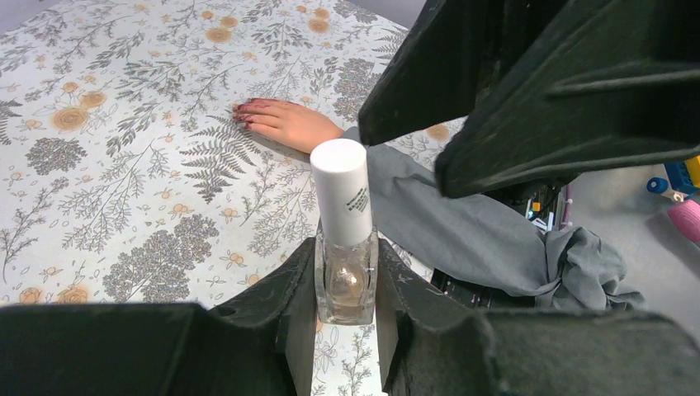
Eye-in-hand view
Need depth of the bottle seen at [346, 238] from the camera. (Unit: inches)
Depth: 4 inches.
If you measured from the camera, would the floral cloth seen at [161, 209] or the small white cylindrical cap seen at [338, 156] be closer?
The small white cylindrical cap is closest.
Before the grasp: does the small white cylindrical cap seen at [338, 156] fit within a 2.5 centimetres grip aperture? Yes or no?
Yes.
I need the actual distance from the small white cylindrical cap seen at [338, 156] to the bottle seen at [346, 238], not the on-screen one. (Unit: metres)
Around 0.03 metres, point to point.
